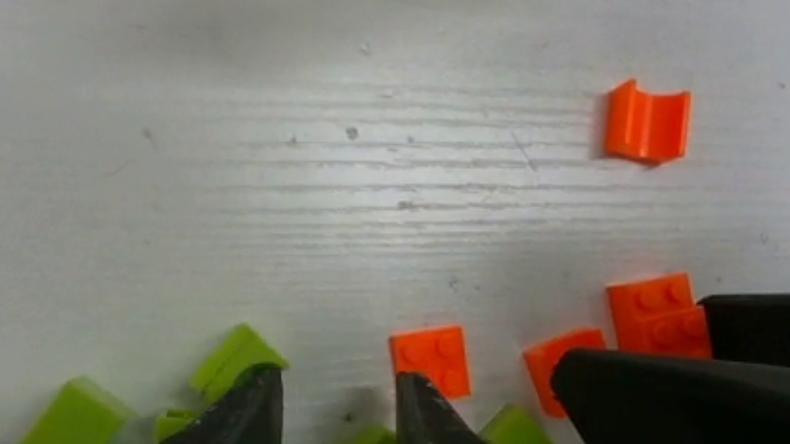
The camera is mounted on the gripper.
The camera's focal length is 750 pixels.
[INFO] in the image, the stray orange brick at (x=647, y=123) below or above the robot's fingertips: above
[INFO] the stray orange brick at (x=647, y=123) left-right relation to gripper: right
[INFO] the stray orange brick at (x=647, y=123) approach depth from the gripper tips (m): 0.063
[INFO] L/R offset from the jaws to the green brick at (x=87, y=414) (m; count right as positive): -0.048
